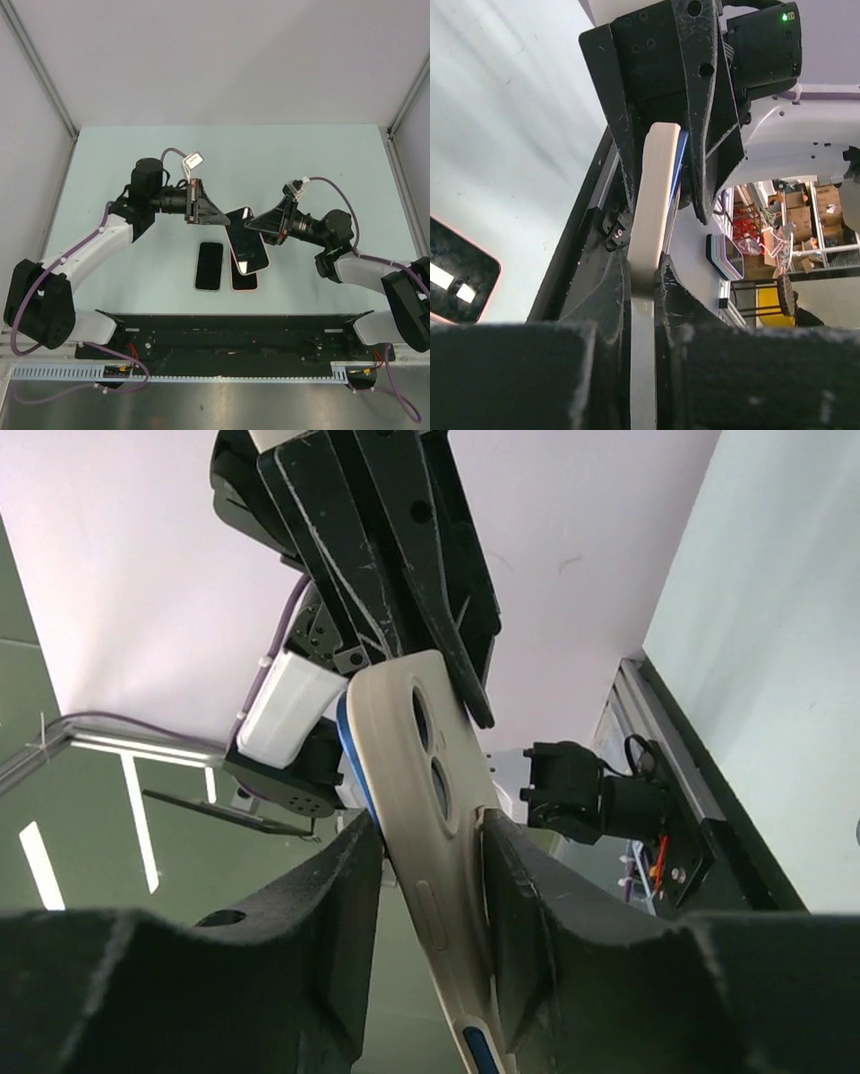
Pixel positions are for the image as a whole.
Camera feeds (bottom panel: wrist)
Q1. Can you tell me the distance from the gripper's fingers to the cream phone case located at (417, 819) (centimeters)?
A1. Approximately 3.6 cm

